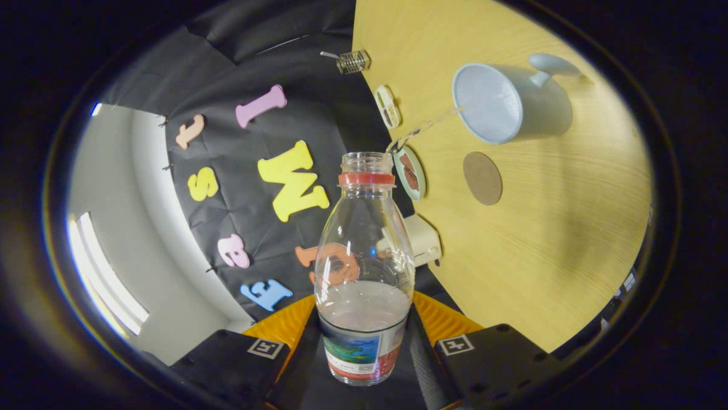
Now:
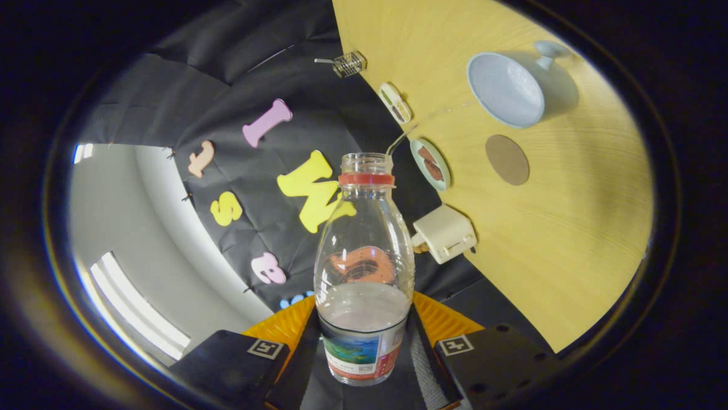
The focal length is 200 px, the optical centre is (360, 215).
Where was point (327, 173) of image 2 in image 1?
[307, 164]
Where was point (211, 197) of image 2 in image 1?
[190, 170]
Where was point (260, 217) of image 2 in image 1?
[234, 198]
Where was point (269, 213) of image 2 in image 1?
[244, 195]
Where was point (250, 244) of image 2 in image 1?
[220, 223]
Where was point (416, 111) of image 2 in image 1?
[405, 117]
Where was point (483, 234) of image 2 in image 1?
[449, 248]
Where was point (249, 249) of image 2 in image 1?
[217, 229]
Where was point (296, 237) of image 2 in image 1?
[266, 223]
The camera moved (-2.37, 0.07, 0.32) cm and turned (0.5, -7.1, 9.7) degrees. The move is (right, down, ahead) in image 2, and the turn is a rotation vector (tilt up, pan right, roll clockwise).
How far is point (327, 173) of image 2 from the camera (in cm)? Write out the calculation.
In image 1: (307, 164)
Lens distortion: too large to triangulate
Depth by eye ≈ 89.8 cm
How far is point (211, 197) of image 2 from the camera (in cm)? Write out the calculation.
In image 1: (190, 170)
Lens distortion: too large to triangulate
Depth by eye ≈ 104.4 cm
